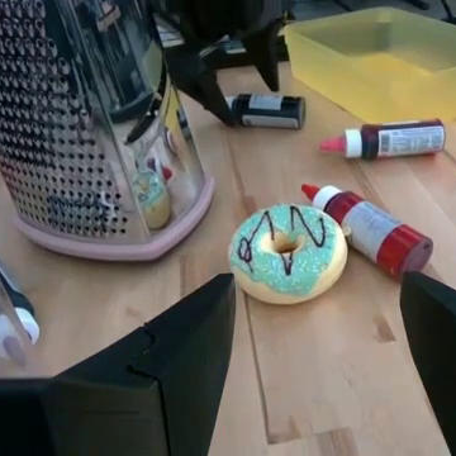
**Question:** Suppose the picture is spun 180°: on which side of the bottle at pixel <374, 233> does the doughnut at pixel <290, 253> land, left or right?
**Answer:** right

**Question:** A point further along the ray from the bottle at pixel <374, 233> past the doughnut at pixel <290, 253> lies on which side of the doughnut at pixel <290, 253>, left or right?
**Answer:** left

